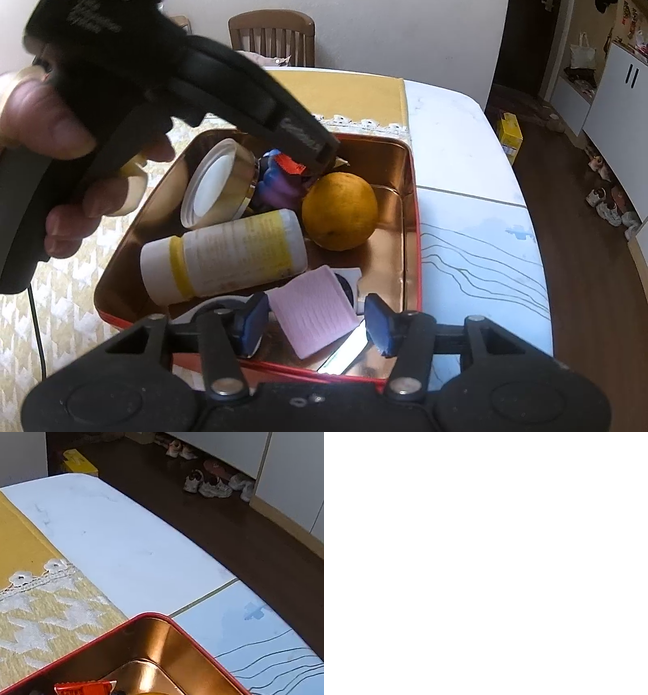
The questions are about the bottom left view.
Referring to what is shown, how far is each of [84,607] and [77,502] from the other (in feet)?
0.560

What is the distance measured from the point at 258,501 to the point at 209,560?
5.712ft

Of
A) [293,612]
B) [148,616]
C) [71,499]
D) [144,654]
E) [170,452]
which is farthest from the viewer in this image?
[170,452]

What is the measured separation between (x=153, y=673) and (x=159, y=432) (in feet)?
8.187

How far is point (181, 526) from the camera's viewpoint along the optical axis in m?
1.741

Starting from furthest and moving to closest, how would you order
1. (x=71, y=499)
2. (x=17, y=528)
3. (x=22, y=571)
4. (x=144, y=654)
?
(x=71, y=499) > (x=17, y=528) > (x=22, y=571) > (x=144, y=654)

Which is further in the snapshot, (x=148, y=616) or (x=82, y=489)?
(x=82, y=489)

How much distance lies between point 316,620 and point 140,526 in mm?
1287

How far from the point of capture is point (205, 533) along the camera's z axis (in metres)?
1.736

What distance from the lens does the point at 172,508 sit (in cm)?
185.9

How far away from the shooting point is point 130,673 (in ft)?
0.745

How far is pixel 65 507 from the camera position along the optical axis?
39.0cm

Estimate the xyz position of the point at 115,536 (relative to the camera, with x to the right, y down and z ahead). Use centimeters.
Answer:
(-4.9, -2.8, 36.2)

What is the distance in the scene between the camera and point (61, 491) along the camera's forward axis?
419 mm

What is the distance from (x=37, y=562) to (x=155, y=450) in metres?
2.339

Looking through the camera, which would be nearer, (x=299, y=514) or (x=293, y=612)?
(x=293, y=612)

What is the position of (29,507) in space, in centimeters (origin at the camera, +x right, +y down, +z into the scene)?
(-15.2, -6.9, 37.9)

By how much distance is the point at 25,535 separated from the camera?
0.336m

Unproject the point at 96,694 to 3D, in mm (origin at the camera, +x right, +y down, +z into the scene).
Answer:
(-27, 56, 139)

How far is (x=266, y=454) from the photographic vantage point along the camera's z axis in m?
1.817

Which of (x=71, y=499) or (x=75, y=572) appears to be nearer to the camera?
(x=75, y=572)

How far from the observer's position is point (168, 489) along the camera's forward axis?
2032mm

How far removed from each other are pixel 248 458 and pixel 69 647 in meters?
1.903
